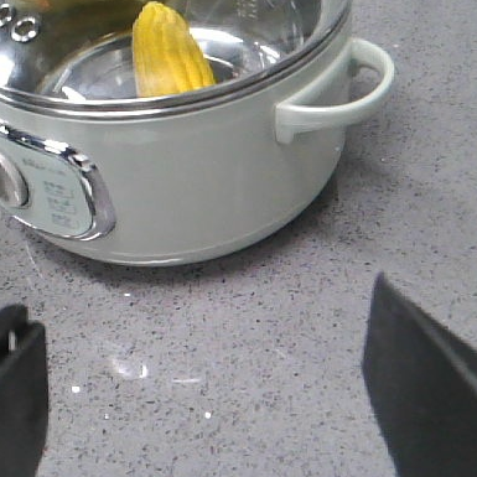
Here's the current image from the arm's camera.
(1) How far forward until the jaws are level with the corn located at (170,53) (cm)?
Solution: Around 28.9 cm.
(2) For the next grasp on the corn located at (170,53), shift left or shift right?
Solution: Left.
